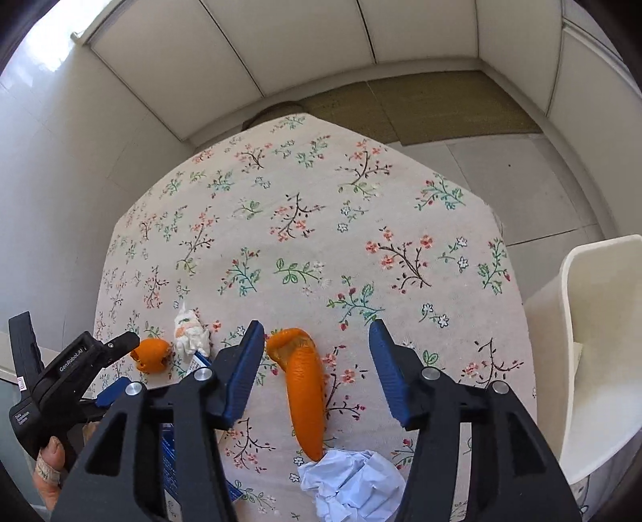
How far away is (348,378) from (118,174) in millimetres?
820

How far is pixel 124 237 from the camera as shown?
354 millimetres

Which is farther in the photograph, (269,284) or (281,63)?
(281,63)

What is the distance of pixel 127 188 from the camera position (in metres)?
0.579

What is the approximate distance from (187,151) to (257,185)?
0.871 meters

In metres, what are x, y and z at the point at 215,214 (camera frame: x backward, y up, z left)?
(-0.271, 0.061, 0.119)

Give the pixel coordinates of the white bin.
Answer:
[593,353]

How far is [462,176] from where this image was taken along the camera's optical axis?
47.4 cm

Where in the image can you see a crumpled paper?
(352,486)

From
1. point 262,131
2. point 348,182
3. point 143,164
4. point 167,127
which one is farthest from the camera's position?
point 167,127

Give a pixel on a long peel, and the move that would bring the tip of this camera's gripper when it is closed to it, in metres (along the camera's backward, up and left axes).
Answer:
(305, 398), offset (-0.012, -0.048, 0.008)

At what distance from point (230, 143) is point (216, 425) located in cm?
35.8

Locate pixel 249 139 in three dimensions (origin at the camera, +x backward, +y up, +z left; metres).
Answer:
(-0.305, 0.177, 0.093)

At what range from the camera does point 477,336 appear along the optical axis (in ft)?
0.478

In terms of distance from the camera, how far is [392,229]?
201 mm

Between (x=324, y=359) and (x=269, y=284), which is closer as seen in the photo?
(x=324, y=359)

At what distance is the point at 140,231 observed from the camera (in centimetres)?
32.7

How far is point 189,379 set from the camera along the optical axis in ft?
0.237

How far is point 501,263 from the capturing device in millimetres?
159
